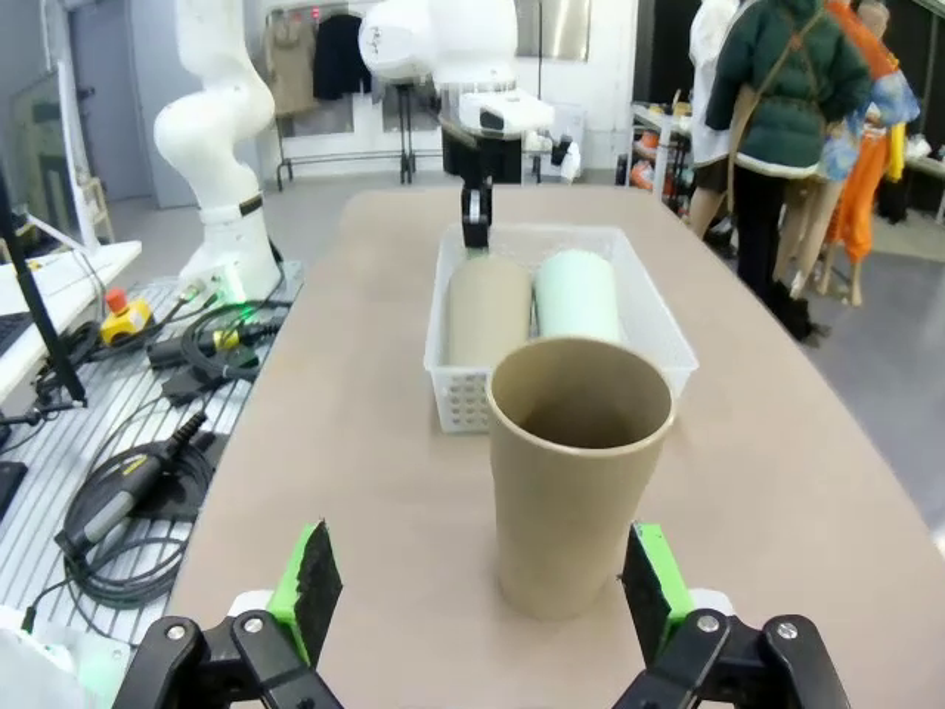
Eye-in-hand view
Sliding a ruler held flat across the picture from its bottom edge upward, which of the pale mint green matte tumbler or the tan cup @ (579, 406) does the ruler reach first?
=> the tan cup
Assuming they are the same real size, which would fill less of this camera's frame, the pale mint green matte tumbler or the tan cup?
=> the pale mint green matte tumbler
